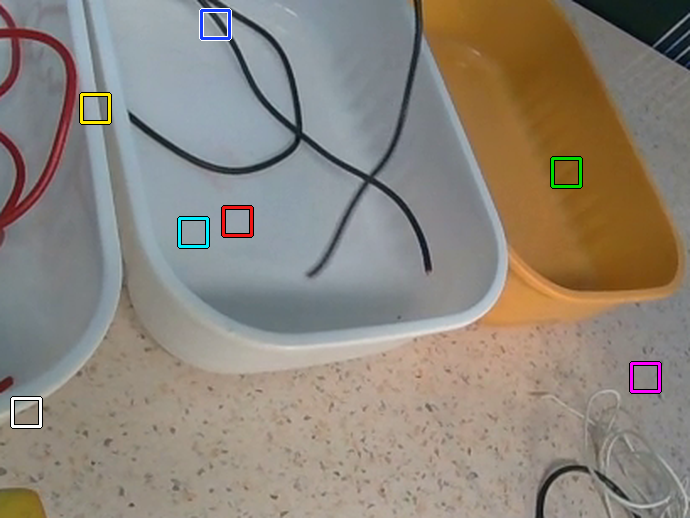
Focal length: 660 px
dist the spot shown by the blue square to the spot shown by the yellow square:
0.158 m
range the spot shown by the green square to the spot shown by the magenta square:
0.145 m
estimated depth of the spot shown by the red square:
0.308 m
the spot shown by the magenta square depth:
0.415 m
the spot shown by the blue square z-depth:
0.362 m
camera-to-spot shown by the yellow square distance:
0.224 m
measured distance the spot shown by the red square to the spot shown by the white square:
0.123 m
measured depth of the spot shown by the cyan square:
0.294 m
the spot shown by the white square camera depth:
0.229 m
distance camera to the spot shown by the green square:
0.448 m
